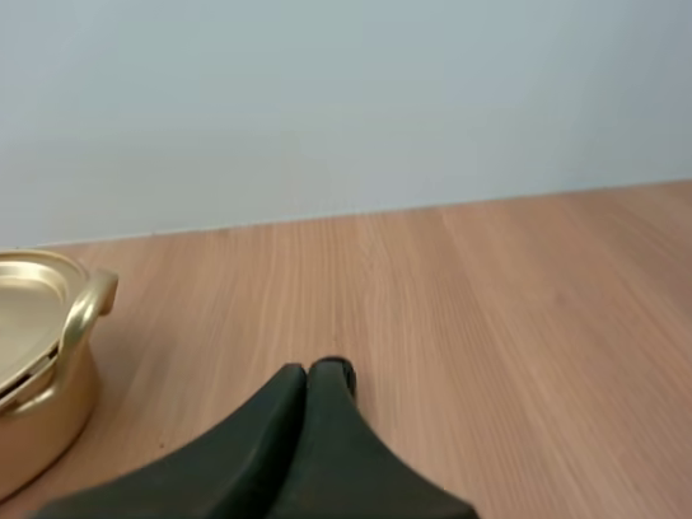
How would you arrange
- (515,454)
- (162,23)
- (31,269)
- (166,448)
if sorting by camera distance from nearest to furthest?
(515,454) → (166,448) → (31,269) → (162,23)

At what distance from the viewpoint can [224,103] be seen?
0.43m

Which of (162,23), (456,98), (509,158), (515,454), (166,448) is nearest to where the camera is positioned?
(515,454)

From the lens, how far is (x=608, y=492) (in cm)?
22.8

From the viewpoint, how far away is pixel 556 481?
23.6 cm

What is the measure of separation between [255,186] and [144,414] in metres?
0.24

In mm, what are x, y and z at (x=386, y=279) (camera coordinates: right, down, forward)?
(32, 16, 395)

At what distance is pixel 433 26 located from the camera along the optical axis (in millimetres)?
404

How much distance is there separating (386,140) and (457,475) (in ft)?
1.00

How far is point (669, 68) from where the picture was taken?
0.43 meters

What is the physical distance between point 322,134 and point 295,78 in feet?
0.18

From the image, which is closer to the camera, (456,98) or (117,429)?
(117,429)

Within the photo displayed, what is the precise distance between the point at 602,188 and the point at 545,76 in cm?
13.8

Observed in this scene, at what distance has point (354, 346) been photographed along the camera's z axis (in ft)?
1.09

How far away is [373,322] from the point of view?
352 millimetres

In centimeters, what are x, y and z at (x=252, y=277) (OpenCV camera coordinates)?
(-7.8, 1.5, 41.7)

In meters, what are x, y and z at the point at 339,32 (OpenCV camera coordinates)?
(-0.006, -0.189, 0.404)

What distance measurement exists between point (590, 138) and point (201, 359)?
1.315ft

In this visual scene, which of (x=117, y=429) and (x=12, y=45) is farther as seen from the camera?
(x=12, y=45)

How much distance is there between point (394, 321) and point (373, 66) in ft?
0.73

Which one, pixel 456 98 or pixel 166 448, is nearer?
pixel 166 448

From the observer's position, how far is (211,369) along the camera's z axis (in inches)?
12.95

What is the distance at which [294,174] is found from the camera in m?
0.47
